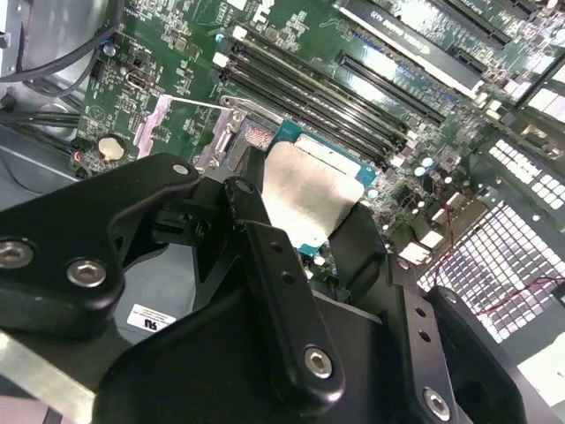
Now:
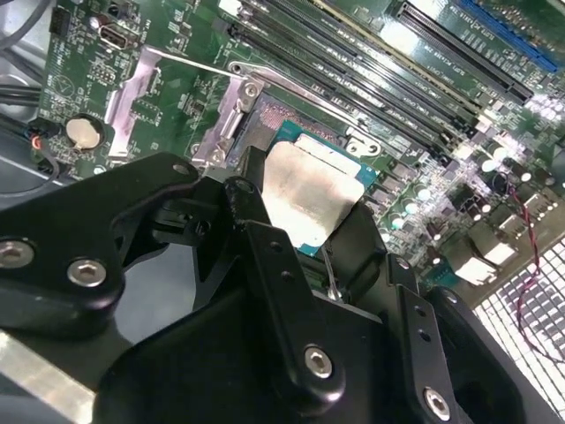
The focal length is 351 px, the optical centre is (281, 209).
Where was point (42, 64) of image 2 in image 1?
[82, 97]
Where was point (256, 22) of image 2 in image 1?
[240, 69]
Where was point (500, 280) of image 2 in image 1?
[433, 260]
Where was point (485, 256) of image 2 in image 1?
[421, 241]
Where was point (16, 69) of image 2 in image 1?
[60, 100]
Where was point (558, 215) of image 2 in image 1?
[473, 208]
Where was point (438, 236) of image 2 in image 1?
[386, 226]
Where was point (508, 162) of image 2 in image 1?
[437, 169]
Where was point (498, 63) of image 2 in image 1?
[419, 96]
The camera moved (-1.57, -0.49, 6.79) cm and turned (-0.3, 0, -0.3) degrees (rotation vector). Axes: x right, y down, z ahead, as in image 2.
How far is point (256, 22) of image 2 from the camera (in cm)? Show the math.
Same point in image 1: (240, 69)
Lens distortion: small
Corrected for the turn = (240, 69) rotated by (0.3, 0, 0.3) degrees = (241, 67)
Parallax in y = 67 - 22 = 45 px
Pixels from centre = 67 - 209 = -142 px
Depth = (focal length * move down - pixels from centre * move ahead) / parallax = (351 * (-0.49) - (-142) * 6.79) / 45 = (-171.99 - (-964.18)) / 45 = 792.19 / 45 = 17.6 cm
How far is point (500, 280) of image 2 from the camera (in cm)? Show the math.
Same point in image 1: (433, 260)
Lens distortion: small
Corrected for the turn = (433, 260) rotated by (0.3, 0, 0.3) degrees = (433, 259)
Parallax in x = 433 - 500 = -67 px
Pixels from centre = 433 - 281 = 152 px
Depth = (focal length * move right - pixels from centre * move ahead) / parallax = (351 * (-1.57) - 152 * 6.79) / (-67) = (-551.07 - 1032.08) / (-67) = -1583.15 / (-67) = 23.6 cm
